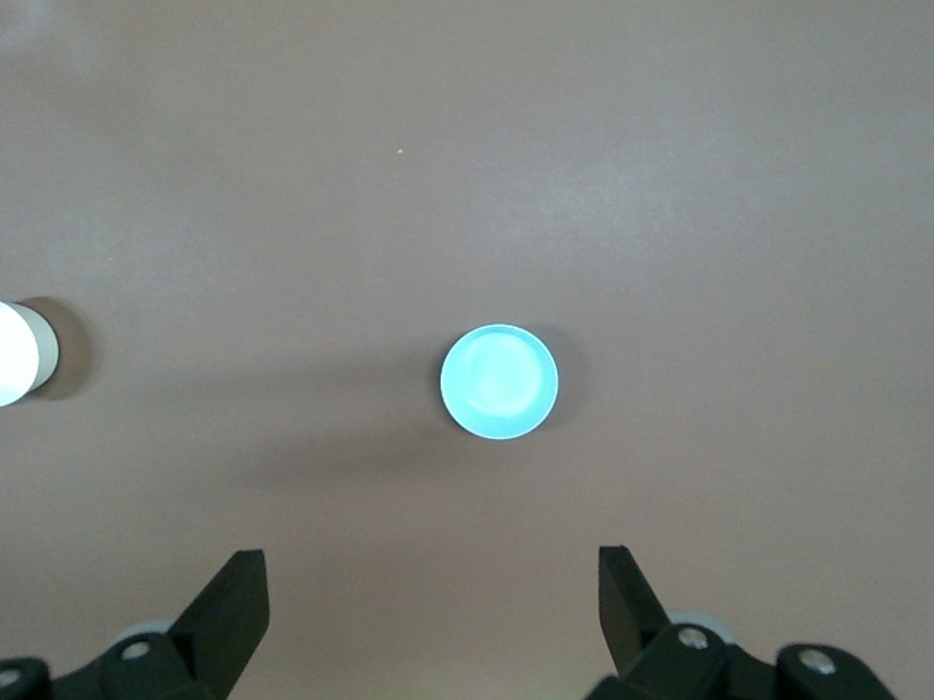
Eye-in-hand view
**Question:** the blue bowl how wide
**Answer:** 12.6 cm

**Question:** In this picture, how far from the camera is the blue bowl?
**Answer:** 61.5 cm

